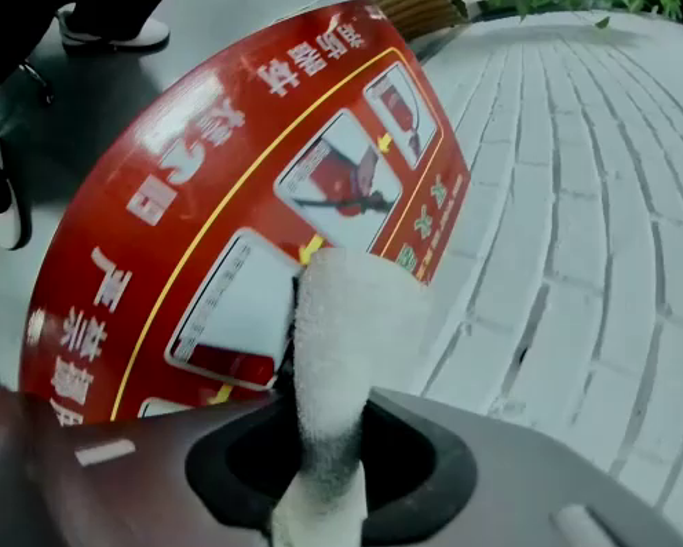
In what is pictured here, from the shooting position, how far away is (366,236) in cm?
13.0

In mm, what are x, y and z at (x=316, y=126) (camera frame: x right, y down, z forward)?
(-13, -78, 97)

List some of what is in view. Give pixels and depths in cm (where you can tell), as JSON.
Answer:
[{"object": "white cloth", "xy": [346, 341], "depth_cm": 8.3}, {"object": "brick wall", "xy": [585, 217]}, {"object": "red fire extinguisher box", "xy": [174, 217], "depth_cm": 6.7}]

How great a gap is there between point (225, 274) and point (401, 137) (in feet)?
0.492

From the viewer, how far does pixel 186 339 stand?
0.075m

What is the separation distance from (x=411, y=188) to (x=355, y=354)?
0.428 feet

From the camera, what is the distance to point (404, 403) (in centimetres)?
7.7

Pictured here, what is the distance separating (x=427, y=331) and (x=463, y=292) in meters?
0.062

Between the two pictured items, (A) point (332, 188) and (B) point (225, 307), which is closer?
(B) point (225, 307)

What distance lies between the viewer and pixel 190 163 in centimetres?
6.7

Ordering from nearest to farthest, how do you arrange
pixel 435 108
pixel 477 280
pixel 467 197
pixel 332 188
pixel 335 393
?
pixel 335 393
pixel 332 188
pixel 435 108
pixel 477 280
pixel 467 197

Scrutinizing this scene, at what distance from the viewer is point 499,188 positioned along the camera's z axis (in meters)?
0.255

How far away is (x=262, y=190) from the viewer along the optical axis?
0.087 meters

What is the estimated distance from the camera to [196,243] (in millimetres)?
74

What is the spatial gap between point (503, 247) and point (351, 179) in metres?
0.216

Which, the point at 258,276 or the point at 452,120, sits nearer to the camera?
the point at 258,276

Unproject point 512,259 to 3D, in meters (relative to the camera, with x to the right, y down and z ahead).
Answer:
(0.199, -0.018, 0.202)

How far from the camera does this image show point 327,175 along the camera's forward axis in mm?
106
